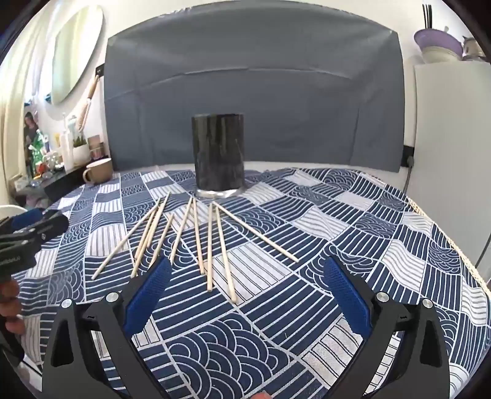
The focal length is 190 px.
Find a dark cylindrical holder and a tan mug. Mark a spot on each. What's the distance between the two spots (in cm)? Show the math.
Dark cylindrical holder: pixel (217, 135), depth ≈ 32.9 cm
Tan mug: pixel (99, 171), depth ≈ 47.8 cm
Offset in the image plane ≈ 42.4 cm
Depth offset = 47.8 − 32.9 = 14.9 cm
Distance = √(offset in the image plane² + depth offset²) = √(42.4² + 14.9²) = 44.9 cm
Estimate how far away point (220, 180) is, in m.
0.368
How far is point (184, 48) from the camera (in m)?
0.445
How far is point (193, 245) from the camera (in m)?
0.238
